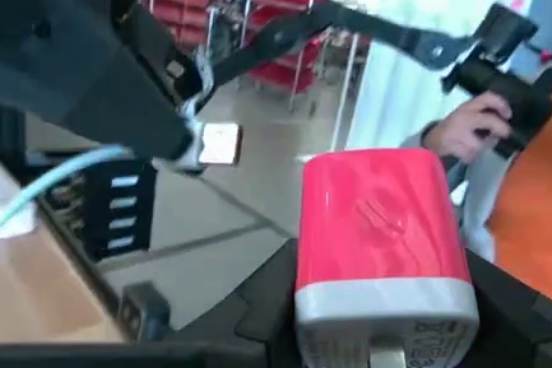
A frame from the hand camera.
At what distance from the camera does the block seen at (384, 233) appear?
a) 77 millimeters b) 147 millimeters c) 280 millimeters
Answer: a)
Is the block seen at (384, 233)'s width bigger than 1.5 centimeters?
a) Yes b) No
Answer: a)
